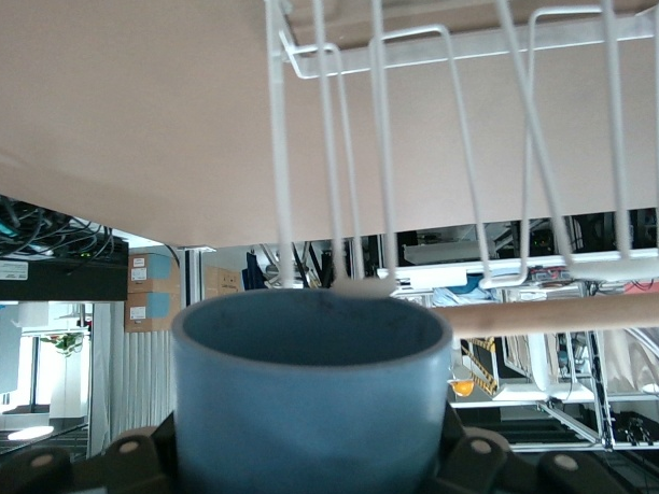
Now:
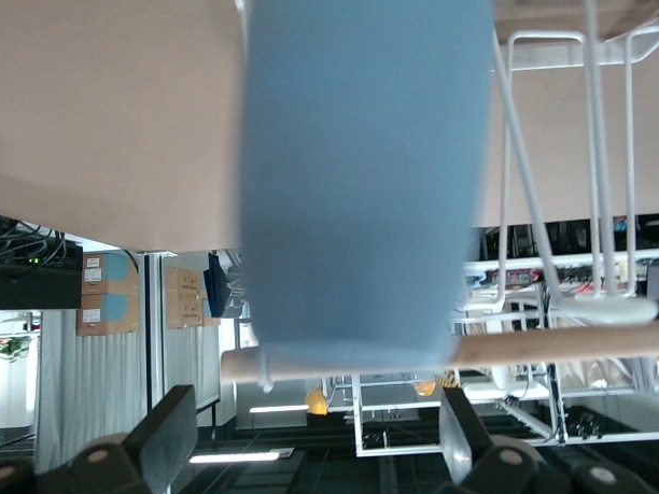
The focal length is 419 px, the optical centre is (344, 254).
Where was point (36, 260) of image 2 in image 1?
[87, 255]
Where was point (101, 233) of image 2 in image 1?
[145, 227]
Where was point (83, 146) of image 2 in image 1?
[127, 142]
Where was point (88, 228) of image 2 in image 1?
[133, 223]
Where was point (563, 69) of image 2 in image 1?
[591, 46]
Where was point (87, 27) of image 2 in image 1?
[130, 26]
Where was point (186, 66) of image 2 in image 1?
[219, 59]
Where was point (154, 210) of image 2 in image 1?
[193, 204]
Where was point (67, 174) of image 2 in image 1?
[114, 170]
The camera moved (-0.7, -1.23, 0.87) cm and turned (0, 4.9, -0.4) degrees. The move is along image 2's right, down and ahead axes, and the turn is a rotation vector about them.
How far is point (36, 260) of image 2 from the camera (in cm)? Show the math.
Match in image 1: (87, 255)
Lens distortion: small
Without the rotation = (87, 255) rotated by (0, -4.9, 0.4) degrees = (35, 253)
Parallax in y = 253 - 260 = -7 px, too small to triangulate
Depth ≈ 68.2 cm
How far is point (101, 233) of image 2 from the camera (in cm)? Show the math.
Match in image 1: (145, 227)
Lens distortion: small
Without the rotation = (145, 227) rotated by (0, -4.9, 0.4) degrees = (99, 224)
Parallax in y = 224 - 233 = -9 px, too small to triangulate
Depth ≈ 65.8 cm
